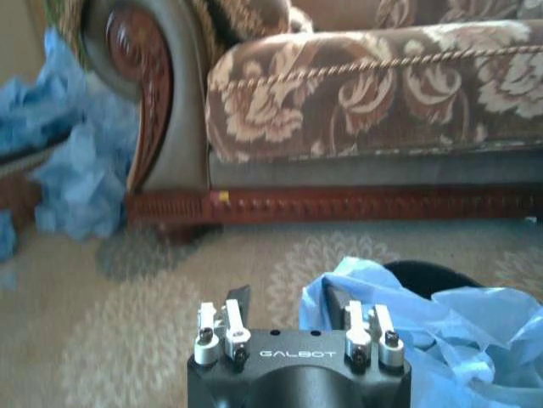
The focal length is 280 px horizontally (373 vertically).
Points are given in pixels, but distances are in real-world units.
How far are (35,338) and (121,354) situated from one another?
0.232 metres

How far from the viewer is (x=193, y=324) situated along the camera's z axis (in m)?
0.687

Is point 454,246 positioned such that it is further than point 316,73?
Yes

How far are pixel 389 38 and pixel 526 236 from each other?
0.702 m

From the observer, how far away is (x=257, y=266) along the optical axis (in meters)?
0.838

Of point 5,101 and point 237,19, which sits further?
point 5,101

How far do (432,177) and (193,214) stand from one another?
28.27 inches

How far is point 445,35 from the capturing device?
2.168 feet

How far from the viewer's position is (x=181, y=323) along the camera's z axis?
69.0cm

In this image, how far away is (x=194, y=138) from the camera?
0.767 metres

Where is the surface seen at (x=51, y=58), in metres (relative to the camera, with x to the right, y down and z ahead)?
(-1.005, -0.499, 1.231)

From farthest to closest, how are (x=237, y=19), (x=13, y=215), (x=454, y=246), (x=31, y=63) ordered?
(x=31, y=63) → (x=13, y=215) → (x=454, y=246) → (x=237, y=19)

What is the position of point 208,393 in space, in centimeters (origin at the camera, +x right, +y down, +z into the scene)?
(-2.9, 5.9, 11.7)

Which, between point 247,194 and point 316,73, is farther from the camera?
point 247,194

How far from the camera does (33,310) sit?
0.729 meters

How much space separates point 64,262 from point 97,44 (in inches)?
20.74

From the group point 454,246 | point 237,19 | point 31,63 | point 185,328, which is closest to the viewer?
point 185,328

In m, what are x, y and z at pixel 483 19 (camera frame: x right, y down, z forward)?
(0.849, -0.573, 1.125)

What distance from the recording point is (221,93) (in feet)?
2.191

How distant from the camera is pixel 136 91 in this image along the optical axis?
2.390ft

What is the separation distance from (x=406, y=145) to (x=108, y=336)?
808 mm

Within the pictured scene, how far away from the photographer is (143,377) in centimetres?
58.6

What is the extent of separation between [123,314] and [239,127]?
47.2cm
